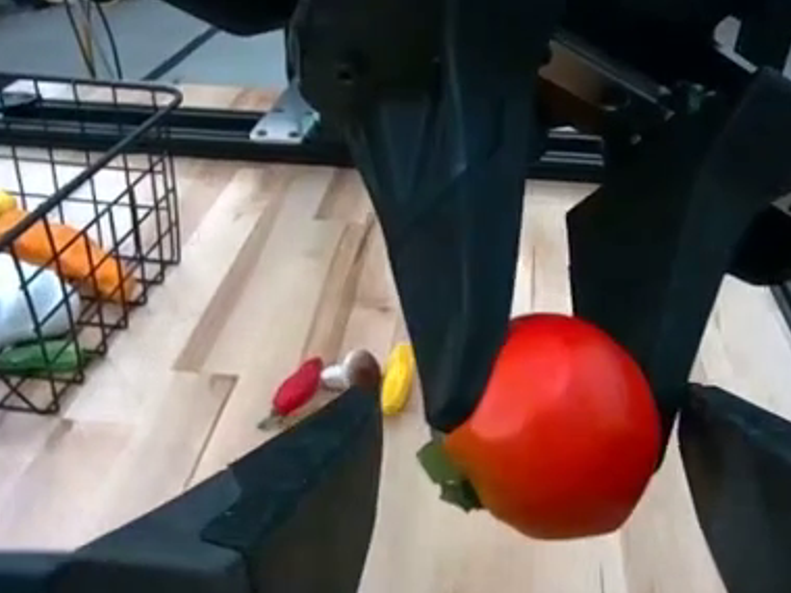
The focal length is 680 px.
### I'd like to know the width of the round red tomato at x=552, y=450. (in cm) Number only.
2.6

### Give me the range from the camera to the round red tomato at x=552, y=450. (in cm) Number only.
8.9

